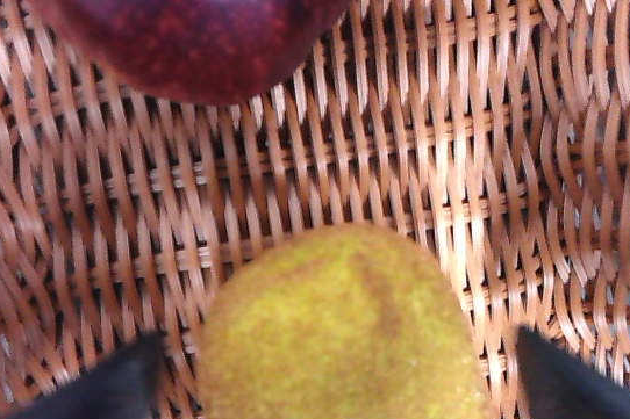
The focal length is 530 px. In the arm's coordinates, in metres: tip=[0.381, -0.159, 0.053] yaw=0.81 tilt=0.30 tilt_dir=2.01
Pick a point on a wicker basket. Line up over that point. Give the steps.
Wicker basket: at (482, 167)
Spot straight below the gripper: (344, 341)
Gap right in the picture: about 0.038 m
Gap up in the picture: about 0.041 m
Picture right, in the arm's axes = (cos(yaw), sin(yaw)) = (cos(0.81), sin(0.81)) = (0.689, 0.724)
Picture up, in the arm's axes = (-sin(yaw), cos(yaw)) = (-0.724, 0.689)
Move = gap right * picture right + gap up * picture up = 0.038 * (0.689, 0.724) + 0.041 * (-0.724, 0.689) = (-0.004, 0.056) m
Target = tip + move = (0.381, -0.159) + (-0.004, 0.056) = (0.377, -0.103) m
Length of the move = sqrt((-0.004)^2 + 0.056^2) = 0.056 m
Lined up to begin with (within 0.02 m)? 0.056 >= 0.02, so no
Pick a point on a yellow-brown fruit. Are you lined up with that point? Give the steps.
Yellow-brown fruit: at (343, 366)
Spot straight below the gripper: (344, 341)
Gap right in the picture: about -0.004 m
Gap up in the picture: about 0.006 m (measured in the arm's xy plane; from this camera angle, the point appears below the landing spot)
Picture right, in the arm's axes = (cos(yaw), sin(yaw)) = (cos(0.81), sin(0.81)) = (0.689, 0.724)
Picture up, in the arm's axes = (-sin(yaw), cos(yaw)) = (-0.724, 0.689)
Move = gap right * picture right + gap up * picture up = -0.004 * (0.689, 0.724) + 0.006 * (-0.724, 0.689) = (-0.007, 0.001) m
Target = tip + move = (0.381, -0.159) + (-0.007, 0.001) = (0.374, -0.158) m
Length of the move = sqrt((-0.007)^2 + 0.001^2) = 0.007 m
Lined up (within 0.02 m)? 0.007 < 0.02, so yes
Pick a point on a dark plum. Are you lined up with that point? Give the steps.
Dark plum: at (193, 5)
Spot straight below the gripper: (344, 341)
Gap right in the picture: about -0.026 m
Gap up in the picture: about 0.064 m
Picture right, in the arm's axes = (cos(yaw), sin(yaw)) = (cos(0.81), sin(0.81)) = (0.689, 0.724)
Picture up, in the arm's axes = (-sin(yaw), cos(yaw)) = (-0.724, 0.689)
Move = gap right * picture right + gap up * picture up = -0.026 * (0.689, 0.724) + 0.064 * (-0.724, 0.689) = (-0.064, 0.025) m
Target = tip + move = (0.381, -0.159) + (-0.064, 0.025) = (0.317, -0.134) m
Length of the move = sqrt((-0.064)^2 + 0.025^2) = 0.069 m
Lined up (within 0.02 m)? 0.069 >= 0.02, so no
